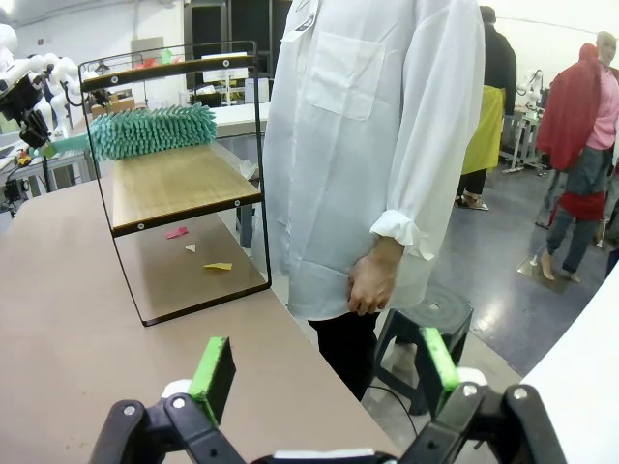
<question>Compute the depth of the spot at pixel (x=103, y=234) in camera coordinates. Answer in inches.</question>
<answer>27.5 in.</answer>
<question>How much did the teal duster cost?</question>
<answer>The photo doesn't show what the duster cost, so I can't tell.</answer>
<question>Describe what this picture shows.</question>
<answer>A gripper with green-edged fingers is over a brown table where a teal fluffy duster reaches into a black-framed rack with a wooden shelf, while a person in a loose white top stands beside it in a workshop-like room.</answer>
<question>Give me the depth of the spot at pixel (x=407, y=197). Answer in inches.</question>
<answer>21.9 in.</answer>
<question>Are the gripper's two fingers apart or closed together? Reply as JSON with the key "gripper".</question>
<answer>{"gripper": "apart"}</answer>
<question>How do the spot at pixel (x=498, y=315) and the person seen at (x=368, y=145) compare, which is closer to the camera?</question>
<answer>The person seen at (x=368, y=145).</answer>
